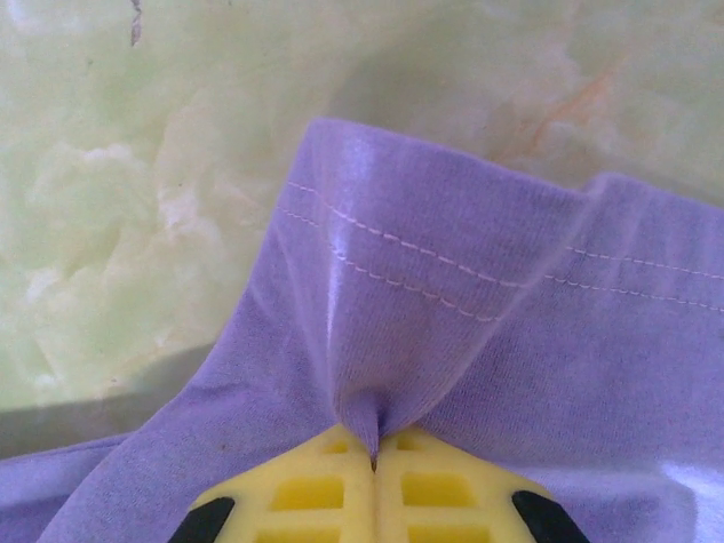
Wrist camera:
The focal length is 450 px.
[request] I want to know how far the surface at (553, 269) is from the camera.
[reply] About 107 mm from the camera.
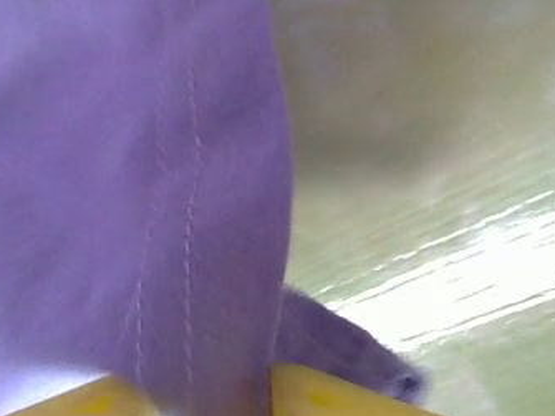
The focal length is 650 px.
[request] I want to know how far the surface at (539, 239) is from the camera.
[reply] About 144 mm from the camera.
